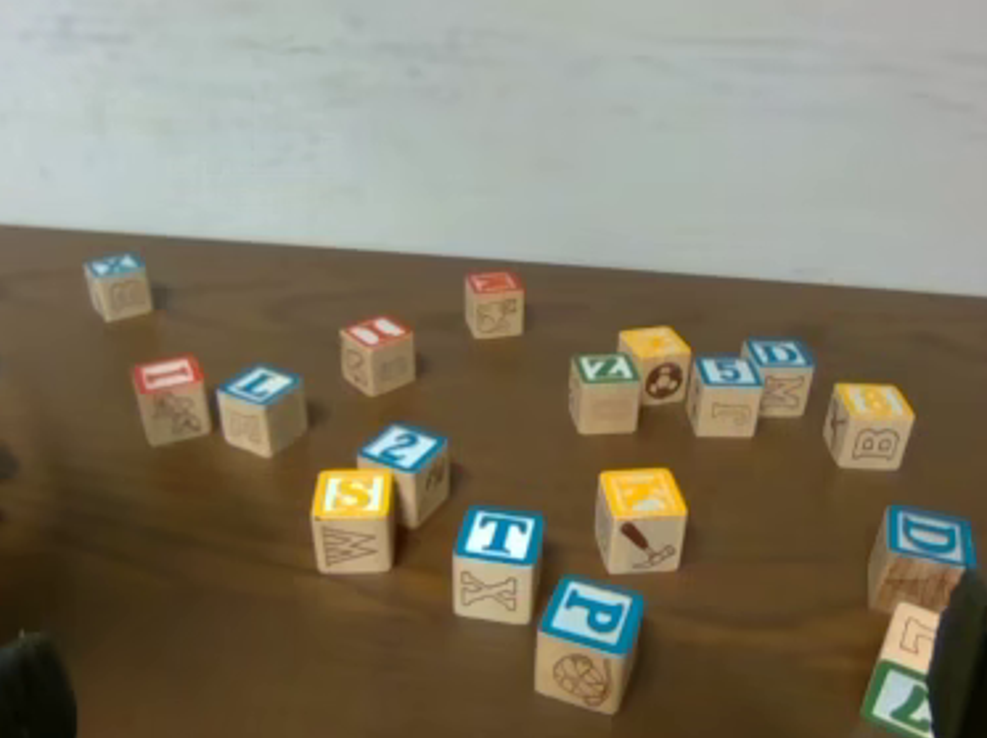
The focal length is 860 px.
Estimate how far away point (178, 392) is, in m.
0.414
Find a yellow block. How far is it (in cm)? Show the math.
Position in the image: (355, 493)
Opposite edges: (316, 493), (392, 493)
Apparent size = 392 - 316 = 76 px
True size ≈ 3.0 cm
Distance from the camera = focal length · true size / apparent size = 860 · 3.0 / 76 = 33.9 cm
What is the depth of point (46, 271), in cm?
59.3
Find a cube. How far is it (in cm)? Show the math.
Position in the image: (591, 620)
Opposite edges: (572, 702), (602, 584)
Apparent size = √((602 - 572)² + (702 - 584)²) = 122 px
True size ≈ 4.1 cm
Distance from the camera = focal length · true size / apparent size = 860 · 4.1 / 122 = 28.9 cm
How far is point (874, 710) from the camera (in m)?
0.292
